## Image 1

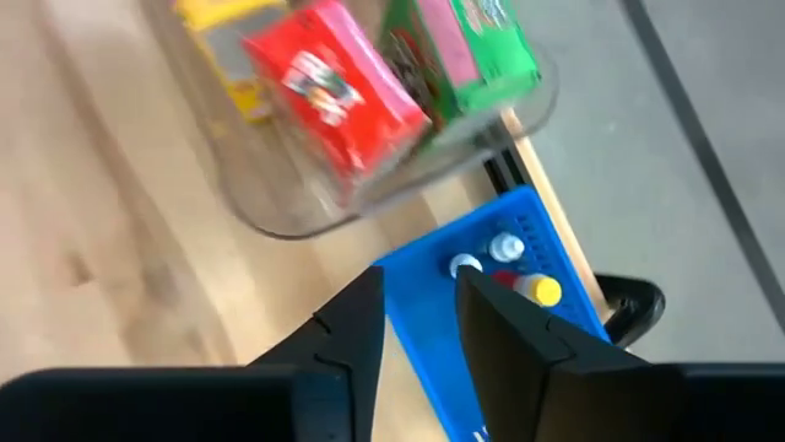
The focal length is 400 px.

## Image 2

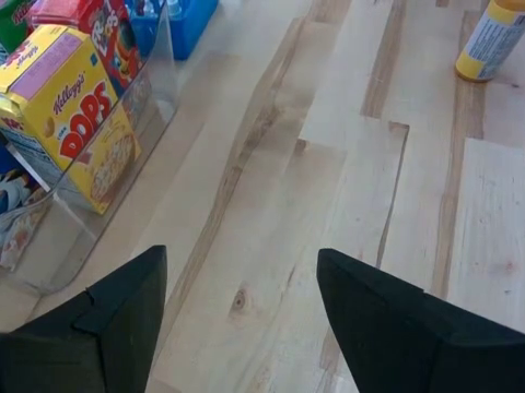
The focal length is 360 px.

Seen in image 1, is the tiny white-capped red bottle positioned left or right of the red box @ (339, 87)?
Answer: right
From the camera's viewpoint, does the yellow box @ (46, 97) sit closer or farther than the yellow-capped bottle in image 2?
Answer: closer
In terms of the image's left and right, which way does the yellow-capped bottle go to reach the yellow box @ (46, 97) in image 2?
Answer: left
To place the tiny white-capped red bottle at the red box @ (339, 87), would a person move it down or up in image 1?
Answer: up
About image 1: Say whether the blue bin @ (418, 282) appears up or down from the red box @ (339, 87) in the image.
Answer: down
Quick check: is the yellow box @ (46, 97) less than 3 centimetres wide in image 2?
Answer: no
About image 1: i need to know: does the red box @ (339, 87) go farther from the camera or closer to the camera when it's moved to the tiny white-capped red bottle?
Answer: farther
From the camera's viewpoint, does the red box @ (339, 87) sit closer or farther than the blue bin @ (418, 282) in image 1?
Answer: closer
